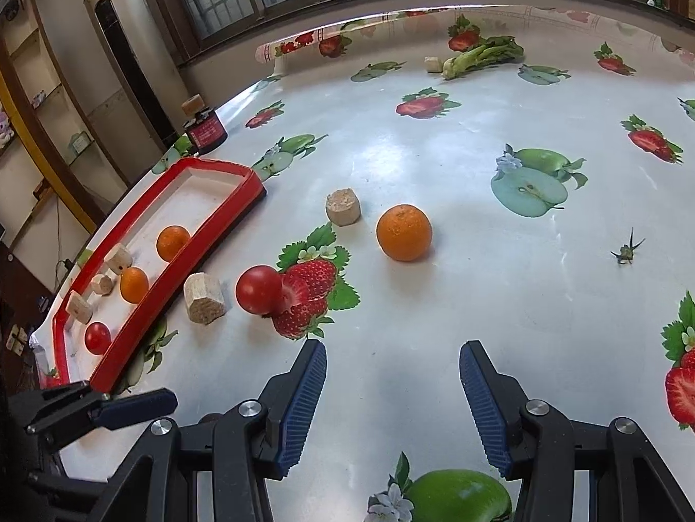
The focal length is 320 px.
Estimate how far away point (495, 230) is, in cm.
20.5
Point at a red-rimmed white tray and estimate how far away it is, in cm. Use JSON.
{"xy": [200, 194], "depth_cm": 32.5}
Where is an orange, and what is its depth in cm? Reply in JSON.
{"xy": [403, 227], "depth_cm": 18.7}
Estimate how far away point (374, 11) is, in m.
1.03
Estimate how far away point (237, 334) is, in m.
0.20
